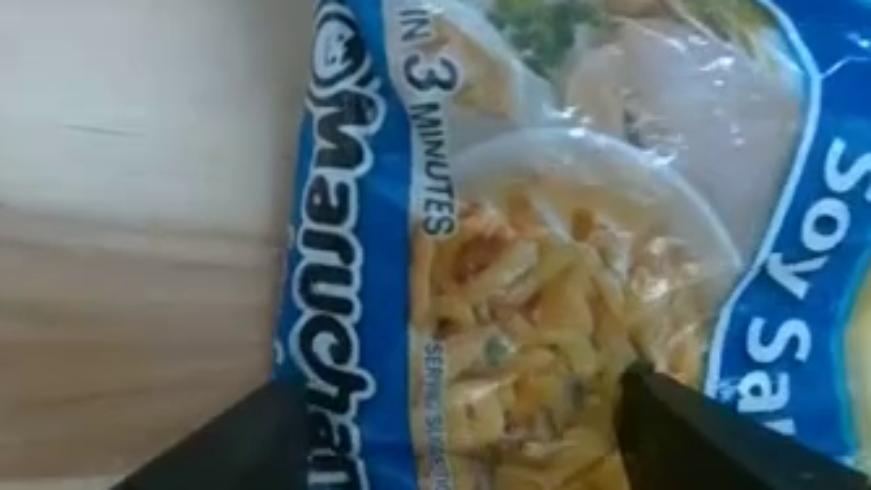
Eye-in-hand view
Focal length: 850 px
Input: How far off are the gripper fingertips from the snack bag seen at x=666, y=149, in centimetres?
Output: approximately 4.1 centimetres
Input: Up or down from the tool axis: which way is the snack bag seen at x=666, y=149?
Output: up
